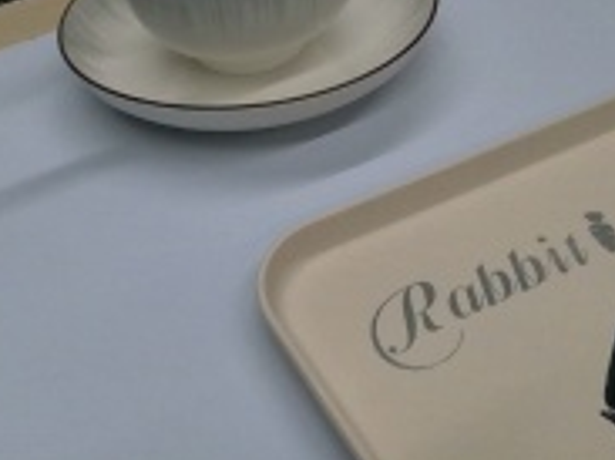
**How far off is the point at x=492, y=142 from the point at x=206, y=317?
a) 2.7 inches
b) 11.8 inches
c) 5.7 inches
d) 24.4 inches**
c

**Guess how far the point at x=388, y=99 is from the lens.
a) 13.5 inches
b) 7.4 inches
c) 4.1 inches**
a

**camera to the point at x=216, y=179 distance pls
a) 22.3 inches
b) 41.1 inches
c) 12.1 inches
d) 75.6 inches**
c

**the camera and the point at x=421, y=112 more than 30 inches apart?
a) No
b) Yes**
a

